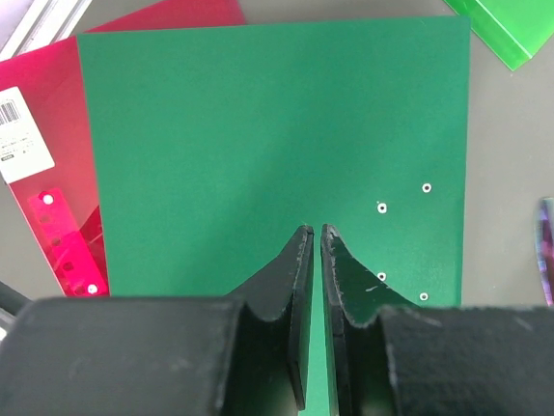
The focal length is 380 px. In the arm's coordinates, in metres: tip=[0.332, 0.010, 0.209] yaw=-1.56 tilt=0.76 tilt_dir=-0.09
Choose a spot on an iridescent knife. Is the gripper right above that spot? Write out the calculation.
Iridescent knife: at (547, 239)
Going straight down, the gripper lands at: (302, 191)
Offset right in the picture ≈ 0.237 m
Offset up in the picture ≈ -0.060 m
Picture right, in the arm's axes = (cos(yaw), sin(yaw)) = (cos(-1.56), sin(-1.56)) = (0.011, -1.000)
Picture up, in the arm's axes = (-sin(yaw), cos(yaw)) = (1.000, 0.011)
Move = offset right * picture right + offset up * picture up = 0.237 * (0.011, -1.000) + (-0.060) * (1.000, 0.011) = (-0.057, -0.238) m
Goal = tip + move = (0.332, 0.010) + (-0.057, -0.238) = (0.275, -0.228) m
Distance to move = sqrt((-0.057)^2 + (-0.238)^2) = 0.245 m
Lined up (within 0.02 m)? 0.245 >= 0.02, so no
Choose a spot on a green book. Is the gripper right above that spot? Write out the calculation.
Green book: at (238, 135)
Going straight down, the gripper lands at: (302, 191)
Offset right in the picture ≈ -0.046 m
Offset up in the picture ≈ 0.041 m
Picture right, in the arm's axes = (cos(yaw), sin(yaw)) = (cos(-1.56), sin(-1.56)) = (0.011, -1.000)
Picture up, in the arm's axes = (-sin(yaw), cos(yaw)) = (1.000, 0.011)
Move = offset right * picture right + offset up * picture up = -0.046 * (0.011, -1.000) + 0.041 * (1.000, 0.011) = (0.040, 0.046) m
Goal = tip + move = (0.332, 0.010) + (0.040, 0.046) = (0.372, 0.056) m
Distance to move = sqrt(0.040^2 + 0.046^2) = 0.061 m
Lined up (within 0.02 m)? 0.061 >= 0.02, so no
